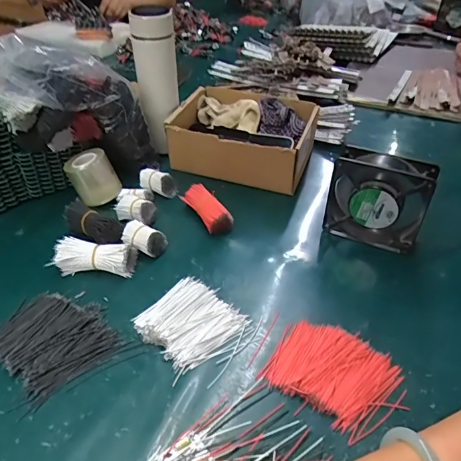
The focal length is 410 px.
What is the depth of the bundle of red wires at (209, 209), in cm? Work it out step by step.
Endpoints: (190, 186), (228, 232)
Physical size ≈ 8.4 cm
Size in pixels = sqrt((228 - 190)^2 + (232 - 186)^2) = 60 px
Distance from the camera = focal length * physical size / size in pixels = 410 * 8.4 / 60 = 57.4 cm
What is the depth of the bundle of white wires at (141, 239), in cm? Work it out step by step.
Endpoints: (124, 226), (166, 249)
Physical size ≈ 6.1 cm
Size in pixels = sqrt((166 - 124)^2 + (249 - 226)^2) = 48 px
Distance from the camera = focal length * physical size / size in pixels = 410 * 6.1 / 48 = 52.1 cm
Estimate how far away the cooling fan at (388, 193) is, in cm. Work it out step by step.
Endpoints: (329, 188), (427, 211)
Physical size ≈ 13.1 cm
Size in pixels = sqrt((427 - 329)^2 + (211 - 188)^2) = 101 px
Distance from the camera = focal length * physical size / size in pixels = 410 * 13.1 / 101 = 53.2 cm
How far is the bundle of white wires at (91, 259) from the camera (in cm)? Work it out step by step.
Endpoints: (54, 254), (135, 266)
Physical size ≈ 10.1 cm
Size in pixels = sqrt((135 - 54)^2 + (266 - 254)^2) = 82 px
Distance from the camera = focal length * physical size / size in pixels = 410 * 10.1 / 82 = 50.5 cm
